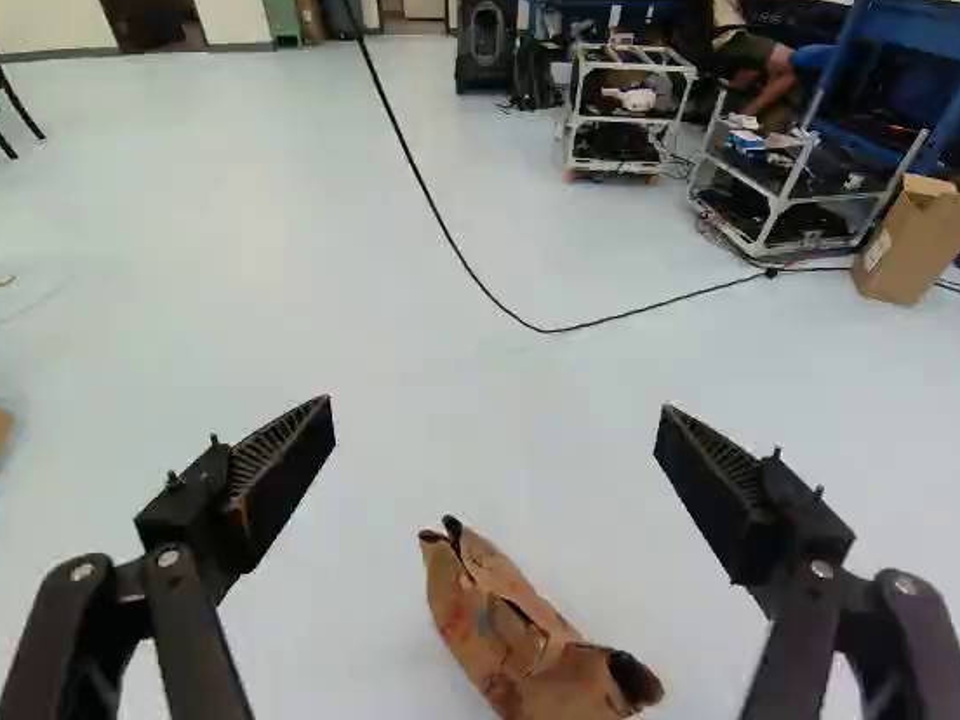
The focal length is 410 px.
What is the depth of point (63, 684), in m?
0.07
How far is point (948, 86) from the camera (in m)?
1.86
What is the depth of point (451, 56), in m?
4.93
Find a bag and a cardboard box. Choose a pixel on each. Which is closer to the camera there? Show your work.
Bag: pixel (531, 663), depth ≈ 60.6 cm
Cardboard box: pixel (933, 220), depth ≈ 144.0 cm
Comparison: 60.6 < 144.0
Closer to the camera: bag
